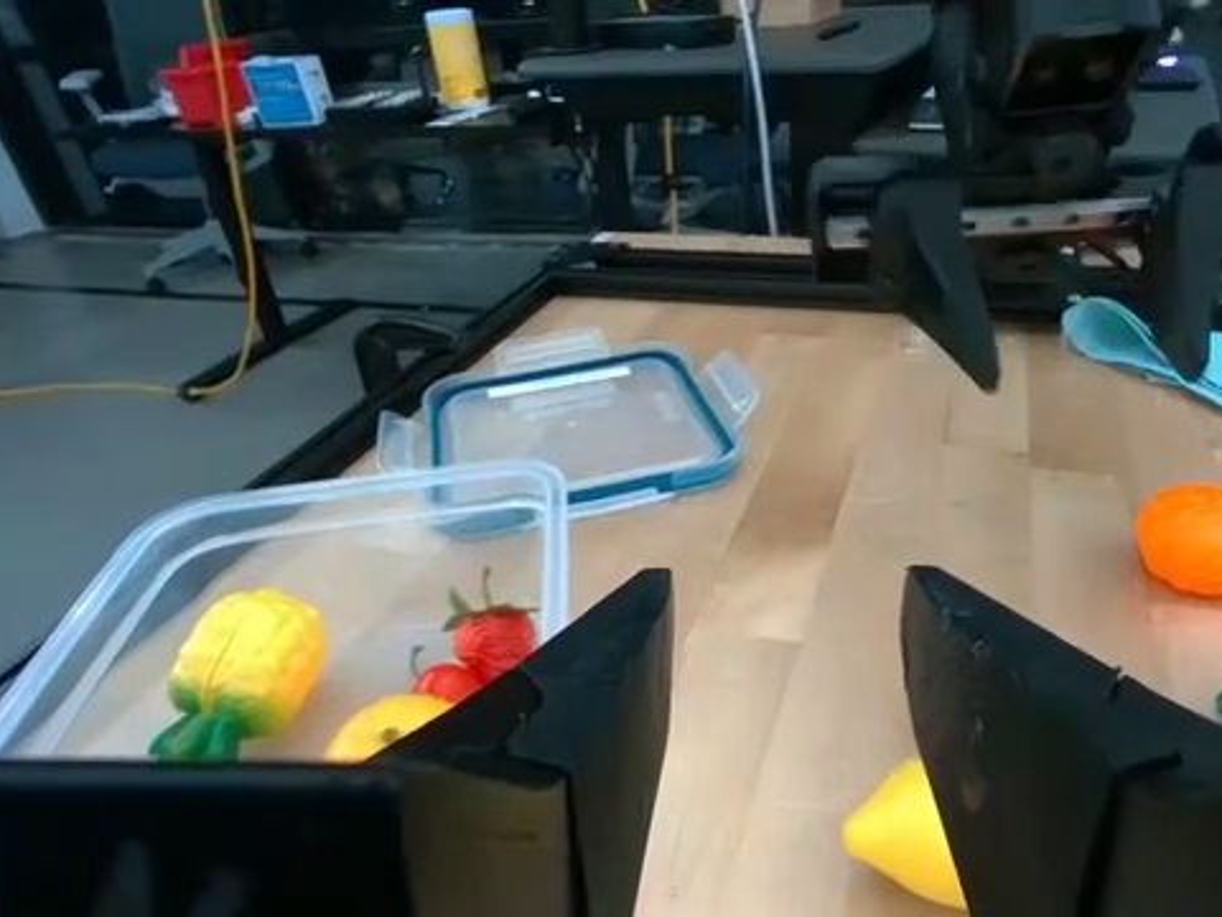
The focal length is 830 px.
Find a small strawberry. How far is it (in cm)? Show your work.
Position in the image: (492, 627)
Endpoints: (456, 655), (507, 605)
Span in the image = √((507 − 456)² + (655 − 605)²) = 71 px
Actual span ≈ 2.7 cm
Depth = focal length × actual span ÷ span in the image = 830 × 2.7 ÷ 71 = 31.6 cm
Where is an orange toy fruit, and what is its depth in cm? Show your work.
Position in the image: (1205, 536)
Endpoints: (1205, 485), (1205, 594)
Span in the image = 594 − 485 = 109 px
Actual span ≈ 4.7 cm
Depth = focal length × actual span ÷ span in the image = 830 × 4.7 ÷ 109 = 35.8 cm
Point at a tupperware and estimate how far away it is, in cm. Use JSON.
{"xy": [627, 419], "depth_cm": 50.5}
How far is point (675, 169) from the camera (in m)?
2.50
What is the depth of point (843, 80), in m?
0.87
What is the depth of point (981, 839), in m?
0.08
